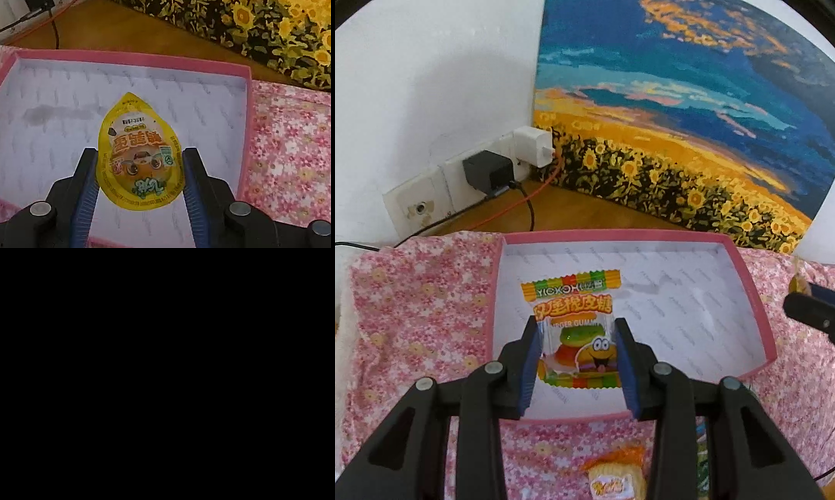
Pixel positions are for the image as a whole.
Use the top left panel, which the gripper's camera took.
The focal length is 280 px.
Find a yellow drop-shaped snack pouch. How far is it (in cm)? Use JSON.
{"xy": [140, 152], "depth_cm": 10.9}
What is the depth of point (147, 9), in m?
0.414
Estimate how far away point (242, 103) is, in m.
0.253
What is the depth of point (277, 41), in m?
0.280
